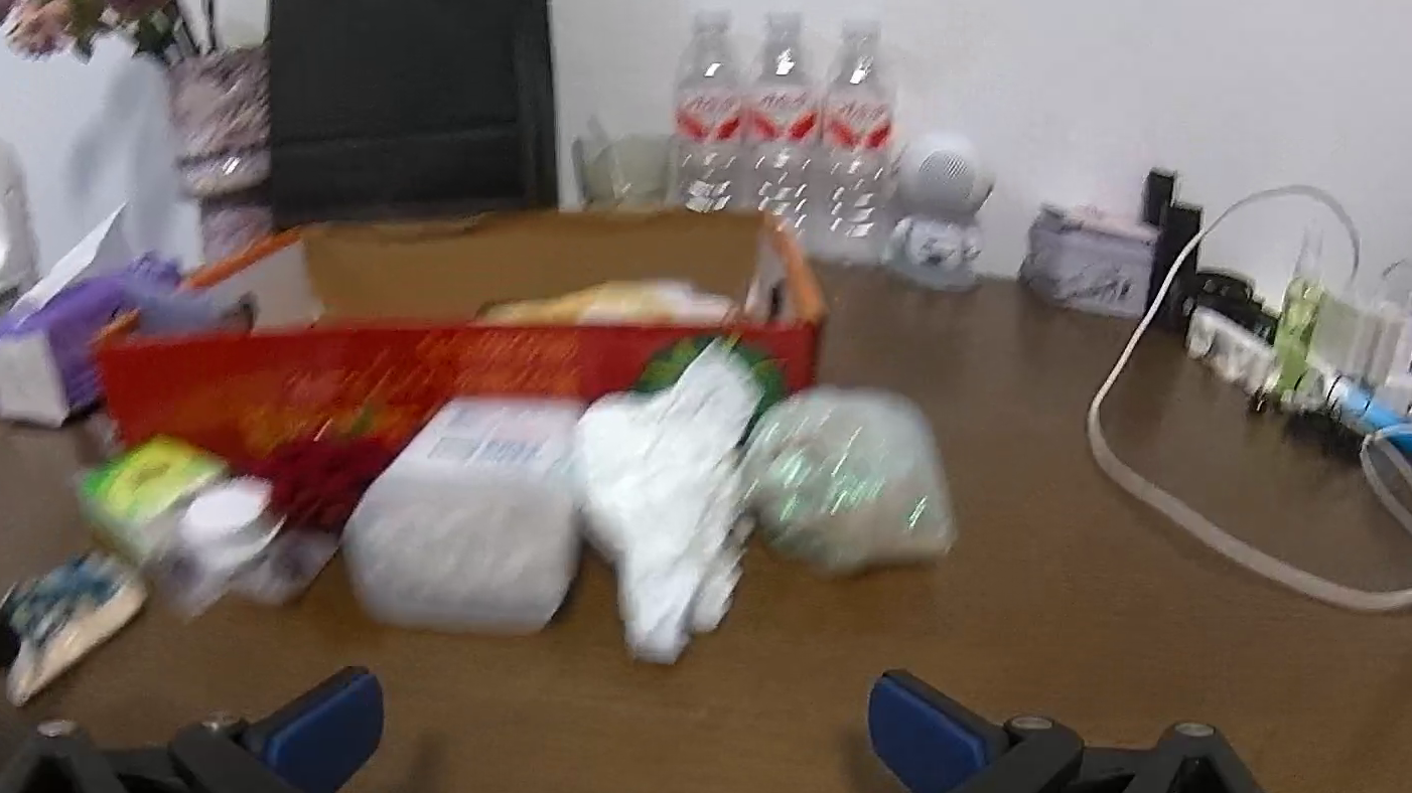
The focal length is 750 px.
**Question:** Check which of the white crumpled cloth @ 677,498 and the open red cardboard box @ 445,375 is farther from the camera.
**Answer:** The open red cardboard box.

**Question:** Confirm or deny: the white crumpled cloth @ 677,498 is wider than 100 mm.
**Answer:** No.

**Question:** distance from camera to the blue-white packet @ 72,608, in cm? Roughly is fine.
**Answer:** 21 cm.

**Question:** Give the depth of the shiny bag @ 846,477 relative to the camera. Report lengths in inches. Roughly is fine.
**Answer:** 9 in.

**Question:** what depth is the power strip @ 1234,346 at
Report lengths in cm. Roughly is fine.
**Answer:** 42 cm.

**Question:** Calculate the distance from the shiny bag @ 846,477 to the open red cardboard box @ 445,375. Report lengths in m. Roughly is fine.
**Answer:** 0.15 m.

